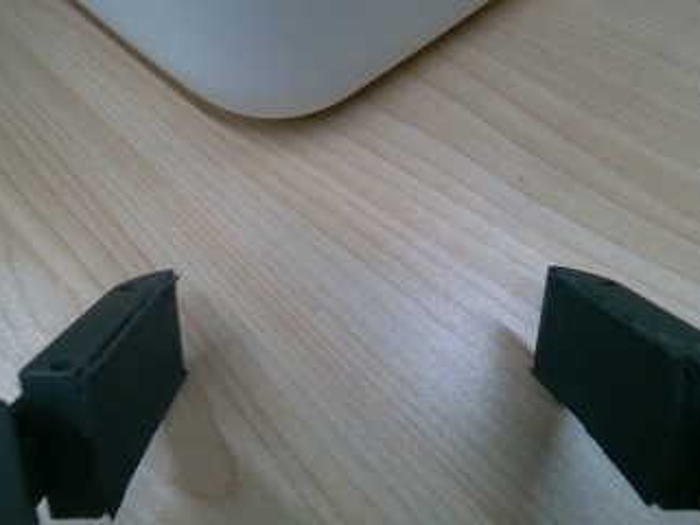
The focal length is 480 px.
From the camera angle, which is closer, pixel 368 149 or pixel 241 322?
pixel 241 322

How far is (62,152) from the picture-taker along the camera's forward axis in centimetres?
12.7

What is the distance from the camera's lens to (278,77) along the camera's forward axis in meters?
0.120

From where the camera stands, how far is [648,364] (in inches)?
2.56

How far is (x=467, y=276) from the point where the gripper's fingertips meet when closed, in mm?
26

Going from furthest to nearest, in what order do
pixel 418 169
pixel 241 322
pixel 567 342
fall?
pixel 418 169
pixel 241 322
pixel 567 342

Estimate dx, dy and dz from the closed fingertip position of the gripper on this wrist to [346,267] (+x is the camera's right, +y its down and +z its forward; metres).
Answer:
(-0.003, -0.005, 0.002)

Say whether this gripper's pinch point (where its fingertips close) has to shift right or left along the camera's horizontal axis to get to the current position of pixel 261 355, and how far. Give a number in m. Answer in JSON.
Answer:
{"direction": "left", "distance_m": 0.021}

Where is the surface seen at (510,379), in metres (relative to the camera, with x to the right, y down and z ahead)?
(0.034, 0.025, 0.104)

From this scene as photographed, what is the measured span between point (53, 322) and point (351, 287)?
68mm

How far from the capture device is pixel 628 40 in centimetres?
16.2

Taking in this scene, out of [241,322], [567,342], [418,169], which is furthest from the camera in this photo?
[418,169]

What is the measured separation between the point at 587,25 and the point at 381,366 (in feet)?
0.460

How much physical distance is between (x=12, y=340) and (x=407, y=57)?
0.441 ft

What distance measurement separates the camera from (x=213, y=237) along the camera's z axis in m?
0.116

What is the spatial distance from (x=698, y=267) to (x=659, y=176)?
0.028m

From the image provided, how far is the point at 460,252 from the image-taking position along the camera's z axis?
11.8 centimetres

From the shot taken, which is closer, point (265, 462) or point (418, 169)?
point (265, 462)

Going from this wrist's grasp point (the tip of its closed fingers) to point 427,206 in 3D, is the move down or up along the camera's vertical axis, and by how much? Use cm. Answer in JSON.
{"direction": "up", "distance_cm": 2.1}

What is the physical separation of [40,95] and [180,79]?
4.6cm

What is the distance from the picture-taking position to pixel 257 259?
114mm

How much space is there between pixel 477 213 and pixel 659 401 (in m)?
0.069

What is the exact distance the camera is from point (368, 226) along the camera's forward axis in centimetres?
12.1

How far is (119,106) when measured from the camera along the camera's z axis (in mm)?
136

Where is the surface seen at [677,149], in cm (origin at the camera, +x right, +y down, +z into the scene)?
(9.2, -3.2, 13.9)

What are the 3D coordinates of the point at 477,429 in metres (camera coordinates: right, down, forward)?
(0.026, 0.034, 0.098)
